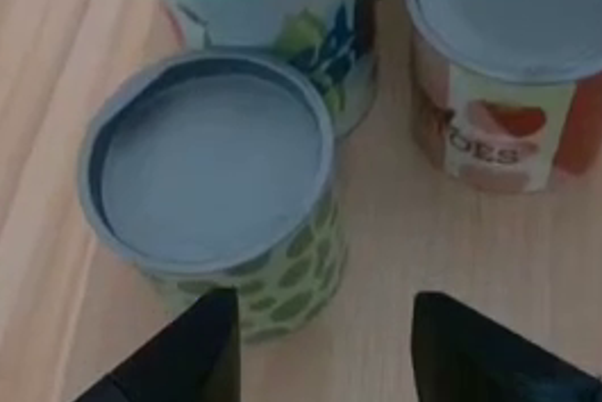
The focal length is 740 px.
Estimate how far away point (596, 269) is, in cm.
20.8
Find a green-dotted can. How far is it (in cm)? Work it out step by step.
Pixel: (205, 185)
Opposite edges: (84, 210), (330, 183)
Span in the image = sqrt((330 - 84)**2 + (210 - 183)**2) = 247 px
True span ~ 6.0 cm
Depth = focal length * true span / span in the image = 740 * 6.0 / 247 = 18.0 cm
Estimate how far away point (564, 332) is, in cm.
20.2
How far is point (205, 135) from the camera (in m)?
0.190
